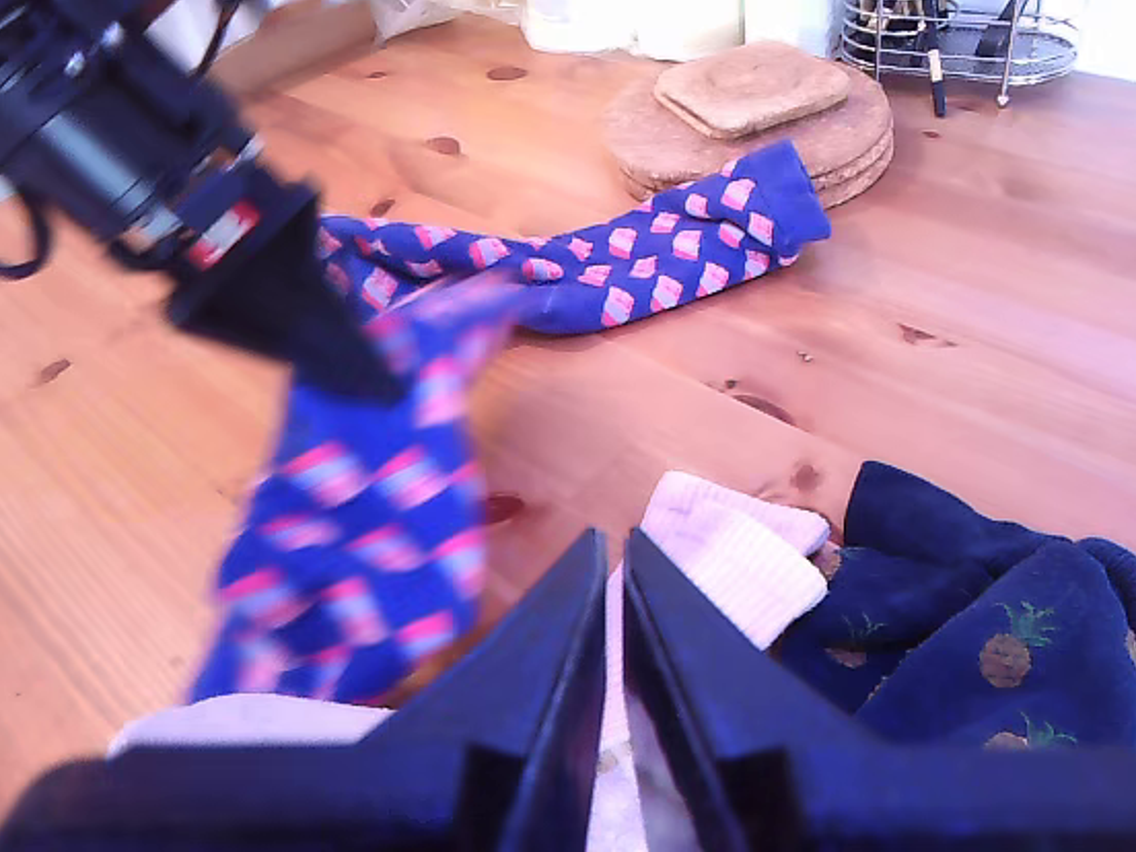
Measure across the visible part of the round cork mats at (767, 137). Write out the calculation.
True size ≈ 17.3 cm
Edges: (609, 147), (890, 131)
Apparent size = √((890 − 609)² + (147 − 131)²) = 281 px
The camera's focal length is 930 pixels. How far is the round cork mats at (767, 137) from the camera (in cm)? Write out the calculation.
Distance from the camera = focal length × true size ÷ apparent size = 930 × 17.3 ÷ 281 = 57.3 cm
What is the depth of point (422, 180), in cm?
64.9
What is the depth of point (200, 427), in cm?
46.5
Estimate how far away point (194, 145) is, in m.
0.273
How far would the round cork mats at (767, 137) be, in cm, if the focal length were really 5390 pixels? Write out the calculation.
Distance from the camera = focal length × true size ÷ apparent size = 5390 × 17.3 ÷ 281 = 331.8 cm
